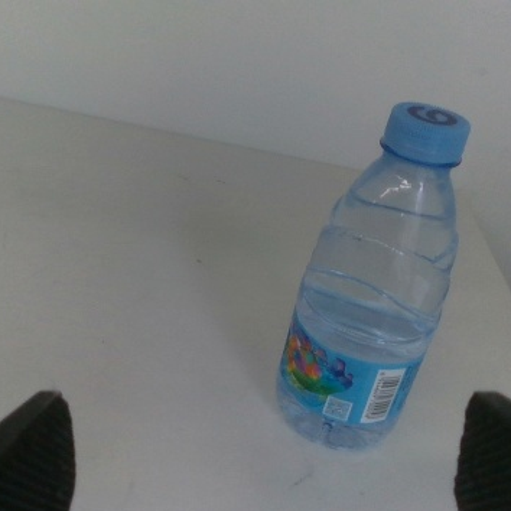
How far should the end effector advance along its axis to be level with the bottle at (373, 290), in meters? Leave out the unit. 0.145
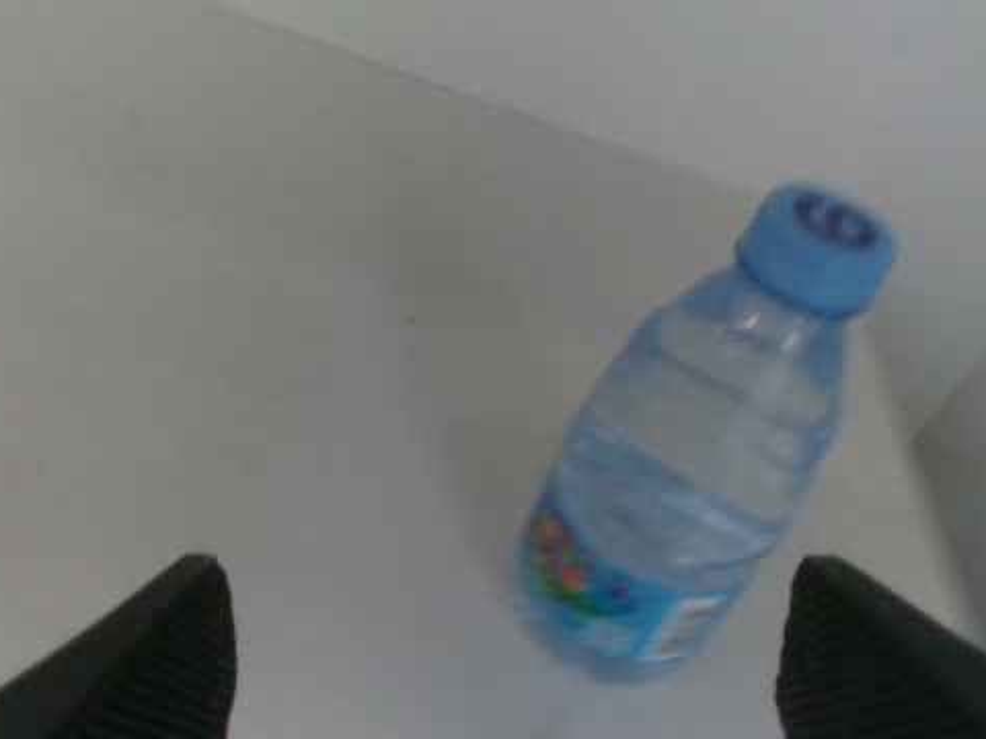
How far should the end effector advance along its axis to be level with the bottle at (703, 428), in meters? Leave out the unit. 0.098
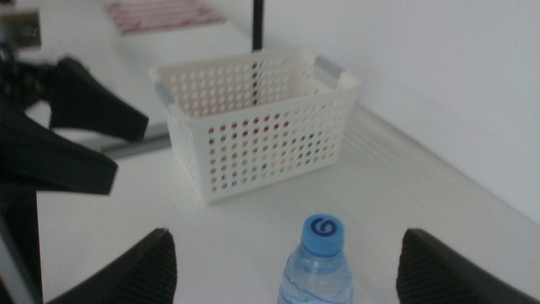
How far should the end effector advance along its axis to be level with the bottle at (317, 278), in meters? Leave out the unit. 0.141
